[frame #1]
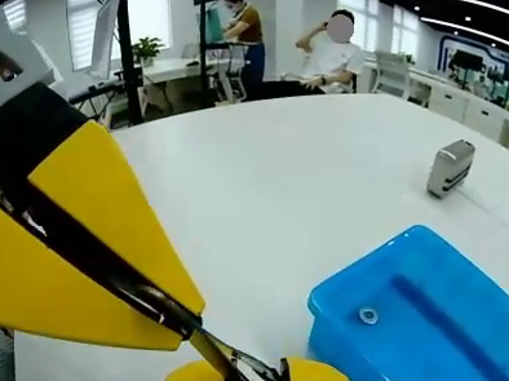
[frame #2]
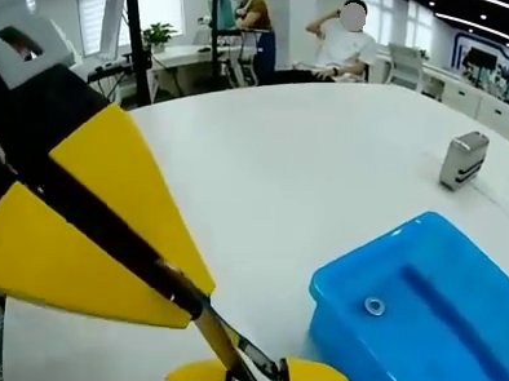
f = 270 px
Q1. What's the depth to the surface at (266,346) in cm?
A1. 14.2

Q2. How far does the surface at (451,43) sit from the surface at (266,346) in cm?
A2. 677.6

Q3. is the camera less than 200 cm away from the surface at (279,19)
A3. no

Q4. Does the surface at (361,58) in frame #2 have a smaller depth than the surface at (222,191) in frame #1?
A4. no

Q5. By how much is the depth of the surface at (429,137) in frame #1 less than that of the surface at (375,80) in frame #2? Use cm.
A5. 194.2

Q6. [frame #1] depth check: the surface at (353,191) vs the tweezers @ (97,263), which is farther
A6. surface at (353,191)

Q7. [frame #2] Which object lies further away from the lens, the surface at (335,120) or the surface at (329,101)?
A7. surface at (329,101)

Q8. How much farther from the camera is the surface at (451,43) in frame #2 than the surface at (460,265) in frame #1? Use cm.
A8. 399.6

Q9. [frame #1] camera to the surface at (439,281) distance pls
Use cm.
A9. 16.5

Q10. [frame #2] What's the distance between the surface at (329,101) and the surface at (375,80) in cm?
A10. 239.0

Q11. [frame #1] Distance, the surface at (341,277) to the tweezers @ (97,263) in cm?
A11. 13.2

